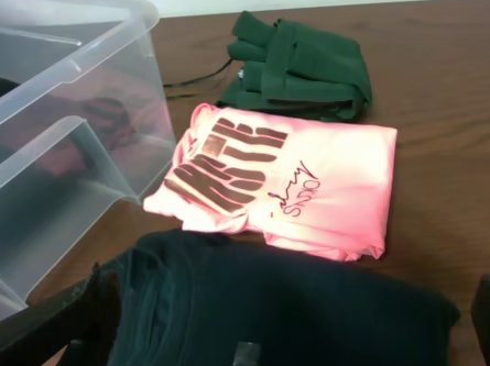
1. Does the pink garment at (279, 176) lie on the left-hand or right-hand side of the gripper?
left
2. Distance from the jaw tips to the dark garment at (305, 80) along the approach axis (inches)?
approximately 9.4 in
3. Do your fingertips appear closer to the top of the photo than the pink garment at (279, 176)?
no
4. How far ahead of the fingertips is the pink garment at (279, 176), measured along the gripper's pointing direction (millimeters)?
approximately 168 mm
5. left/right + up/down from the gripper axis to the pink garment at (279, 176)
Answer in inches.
left 0.5 in; down 1.7 in
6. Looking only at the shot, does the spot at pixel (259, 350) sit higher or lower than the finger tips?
lower
